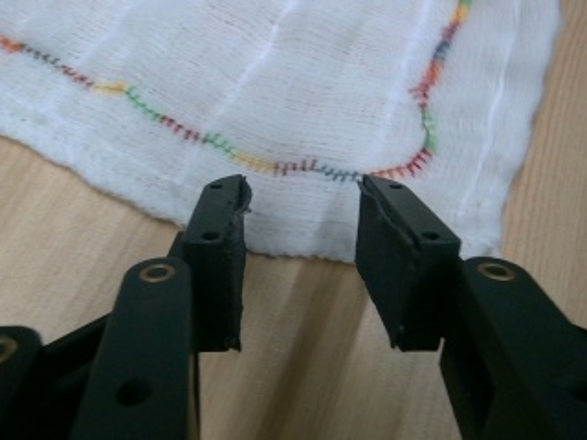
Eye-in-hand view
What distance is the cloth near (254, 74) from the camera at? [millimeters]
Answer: 131 millimetres
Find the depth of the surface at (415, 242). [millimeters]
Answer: 73 millimetres
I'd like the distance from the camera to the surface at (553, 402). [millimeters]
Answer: 47 millimetres
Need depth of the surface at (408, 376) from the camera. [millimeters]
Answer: 105 millimetres
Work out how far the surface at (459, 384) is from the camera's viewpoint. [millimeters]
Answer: 69 millimetres
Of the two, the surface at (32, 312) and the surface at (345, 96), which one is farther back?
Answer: The surface at (345, 96)
